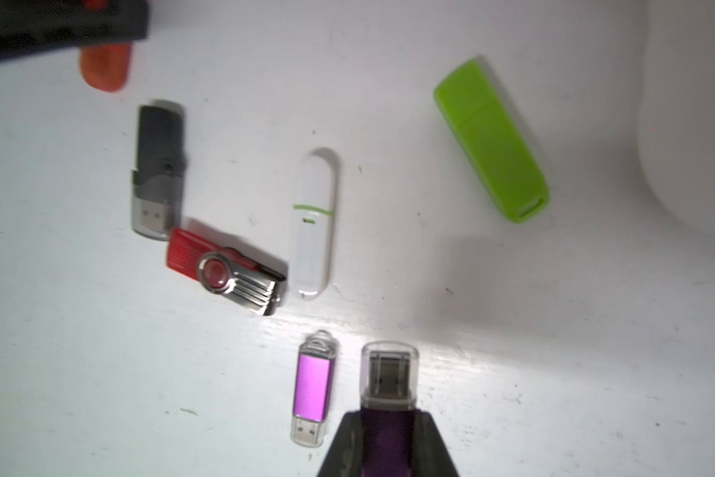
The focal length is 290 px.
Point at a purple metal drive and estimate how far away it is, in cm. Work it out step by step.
Location: (318, 350)
Endpoints: (303, 445), (321, 330)
Size in the image = √((321 - 303)² + (445 - 330)²) = 116 px
Real size ≈ 5.6 cm
Depth = focal length · real size / size in the image = 290 · 5.6 / 116 = 14.0 cm
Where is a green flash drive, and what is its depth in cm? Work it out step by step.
Location: (470, 104)
Endpoints: (451, 73), (533, 215)
Size in the image = √((533 - 451)² + (215 - 73)²) = 164 px
Real size ≈ 5.7 cm
Depth = focal length · real size / size in the image = 290 · 5.7 / 164 = 10.1 cm
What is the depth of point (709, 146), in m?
0.10
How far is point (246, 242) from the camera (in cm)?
13.0
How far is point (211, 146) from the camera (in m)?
0.12
